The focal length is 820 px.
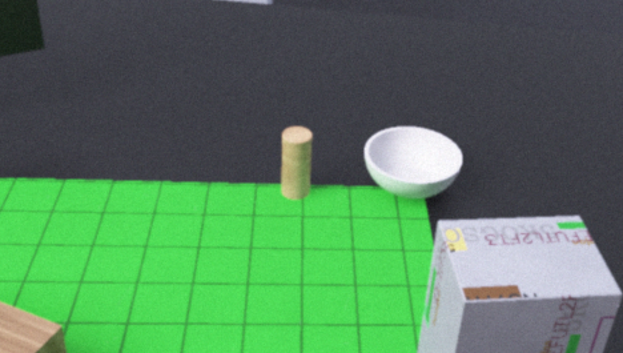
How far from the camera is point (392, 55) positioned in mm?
1009

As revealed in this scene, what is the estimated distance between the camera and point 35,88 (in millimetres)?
913

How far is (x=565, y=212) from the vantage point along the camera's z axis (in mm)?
769

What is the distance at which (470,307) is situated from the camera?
44.2cm

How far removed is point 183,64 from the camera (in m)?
0.969

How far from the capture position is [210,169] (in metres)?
0.805

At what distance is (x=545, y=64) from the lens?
1006mm
